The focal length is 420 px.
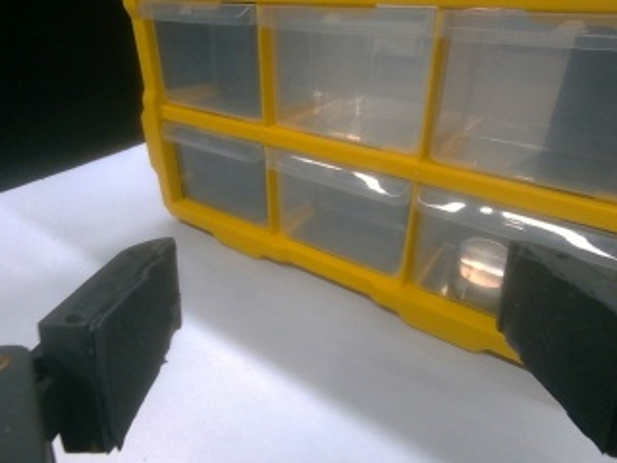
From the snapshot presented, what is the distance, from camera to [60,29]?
0.506 m

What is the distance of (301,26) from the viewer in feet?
0.840

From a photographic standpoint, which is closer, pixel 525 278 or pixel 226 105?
pixel 525 278

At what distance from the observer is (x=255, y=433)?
0.761 ft

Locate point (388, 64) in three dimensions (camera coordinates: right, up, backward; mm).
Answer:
(47, 98, -246)

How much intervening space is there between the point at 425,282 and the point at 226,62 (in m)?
0.216

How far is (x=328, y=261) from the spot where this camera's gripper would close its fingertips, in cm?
21.9

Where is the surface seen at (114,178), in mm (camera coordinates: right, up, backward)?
(-241, 66, -516)

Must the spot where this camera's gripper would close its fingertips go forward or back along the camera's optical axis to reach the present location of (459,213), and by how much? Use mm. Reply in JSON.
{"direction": "forward", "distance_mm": 136}

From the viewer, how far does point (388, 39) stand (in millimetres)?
240

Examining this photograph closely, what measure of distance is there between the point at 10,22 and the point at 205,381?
18.86 inches

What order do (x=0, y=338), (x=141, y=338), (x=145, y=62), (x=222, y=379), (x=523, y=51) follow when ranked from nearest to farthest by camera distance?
(x=141, y=338) < (x=523, y=51) < (x=222, y=379) < (x=0, y=338) < (x=145, y=62)

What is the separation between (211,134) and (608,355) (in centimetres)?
32.1

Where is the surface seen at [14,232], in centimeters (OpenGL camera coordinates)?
(-29.3, -0.1, -40.9)

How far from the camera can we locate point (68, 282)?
1.126ft

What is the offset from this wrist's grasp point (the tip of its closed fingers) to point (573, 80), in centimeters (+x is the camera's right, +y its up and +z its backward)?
(11.8, 7.8, -8.5)

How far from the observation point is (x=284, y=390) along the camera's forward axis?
256 millimetres

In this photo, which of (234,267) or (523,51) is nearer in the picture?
(523,51)

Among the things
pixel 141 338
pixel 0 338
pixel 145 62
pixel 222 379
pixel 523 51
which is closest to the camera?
pixel 141 338

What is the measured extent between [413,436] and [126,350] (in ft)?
0.669

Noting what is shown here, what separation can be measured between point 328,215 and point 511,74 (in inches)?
6.16

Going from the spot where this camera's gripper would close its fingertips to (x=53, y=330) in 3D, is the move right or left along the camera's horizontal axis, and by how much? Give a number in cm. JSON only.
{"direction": "left", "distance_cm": 4.5}

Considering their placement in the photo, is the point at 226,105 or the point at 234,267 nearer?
the point at 226,105

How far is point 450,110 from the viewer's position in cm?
23.7

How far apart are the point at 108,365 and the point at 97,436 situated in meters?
0.012

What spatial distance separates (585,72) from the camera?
0.636 ft

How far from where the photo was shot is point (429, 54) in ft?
0.754
